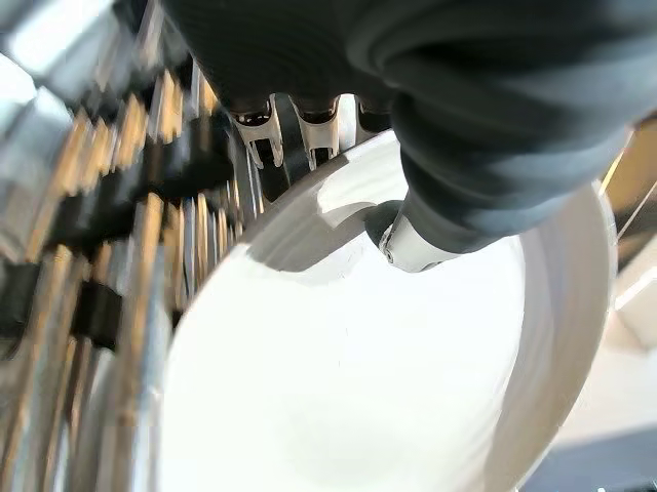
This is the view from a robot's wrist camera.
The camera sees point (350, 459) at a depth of 151 mm.
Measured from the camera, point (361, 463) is 153 mm away.
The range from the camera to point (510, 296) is 165 mm.
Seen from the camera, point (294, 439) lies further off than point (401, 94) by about 83 mm.
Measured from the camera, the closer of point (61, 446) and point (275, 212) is point (275, 212).
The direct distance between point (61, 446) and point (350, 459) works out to 122 mm.
